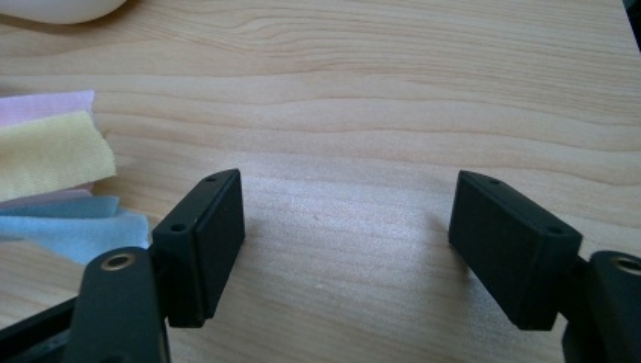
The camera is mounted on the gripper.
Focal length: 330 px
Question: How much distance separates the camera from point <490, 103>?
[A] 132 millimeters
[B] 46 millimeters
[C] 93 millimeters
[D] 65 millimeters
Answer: [A] 132 millimeters

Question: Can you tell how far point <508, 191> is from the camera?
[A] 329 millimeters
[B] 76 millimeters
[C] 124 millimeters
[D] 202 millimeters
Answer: [B] 76 millimeters

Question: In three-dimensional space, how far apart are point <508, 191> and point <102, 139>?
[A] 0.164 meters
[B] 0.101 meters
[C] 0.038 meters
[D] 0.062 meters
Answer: [B] 0.101 meters

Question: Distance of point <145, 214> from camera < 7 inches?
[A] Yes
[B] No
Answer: [A] Yes

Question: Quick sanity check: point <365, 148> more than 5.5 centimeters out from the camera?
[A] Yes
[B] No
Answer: [A] Yes

